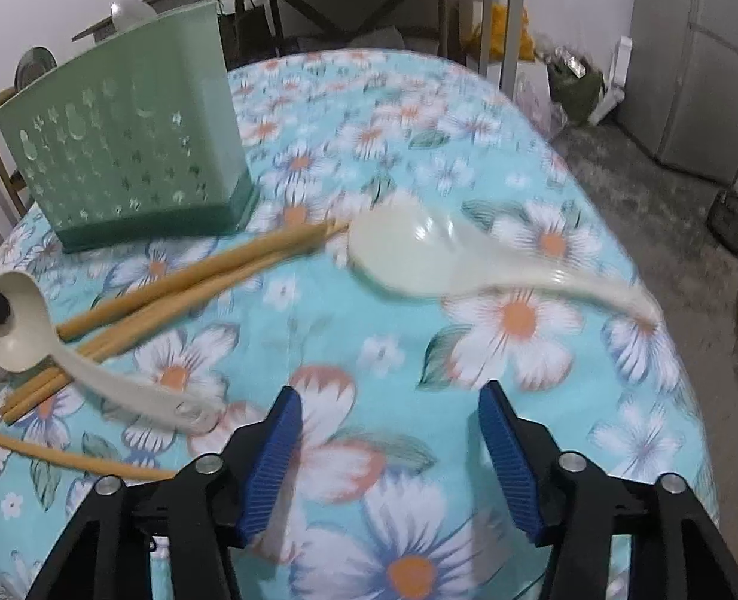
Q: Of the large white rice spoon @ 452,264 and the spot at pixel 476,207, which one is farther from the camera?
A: the spot at pixel 476,207
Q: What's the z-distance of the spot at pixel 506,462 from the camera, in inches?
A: around 3.3 in
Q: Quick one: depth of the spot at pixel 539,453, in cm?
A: around 7.4 cm
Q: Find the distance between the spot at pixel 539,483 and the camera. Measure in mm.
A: around 65 mm
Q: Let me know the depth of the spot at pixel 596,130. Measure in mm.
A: around 1469 mm
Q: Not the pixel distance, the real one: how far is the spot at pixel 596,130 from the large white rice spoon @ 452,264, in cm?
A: around 190.4 cm
